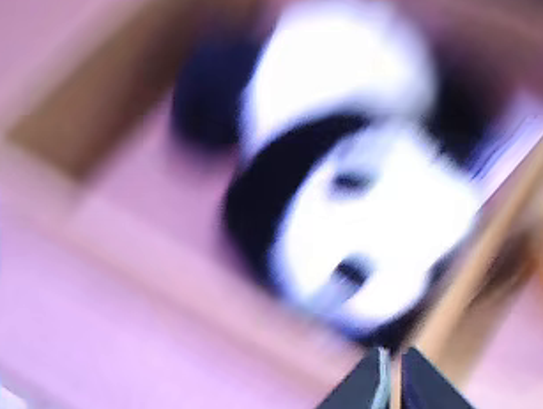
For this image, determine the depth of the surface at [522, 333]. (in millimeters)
361
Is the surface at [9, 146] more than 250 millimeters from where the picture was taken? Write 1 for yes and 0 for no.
1
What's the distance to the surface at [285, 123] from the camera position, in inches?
13.8
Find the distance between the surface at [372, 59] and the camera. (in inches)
14.5
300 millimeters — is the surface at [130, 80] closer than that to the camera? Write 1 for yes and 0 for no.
0
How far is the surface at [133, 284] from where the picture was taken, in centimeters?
34.0
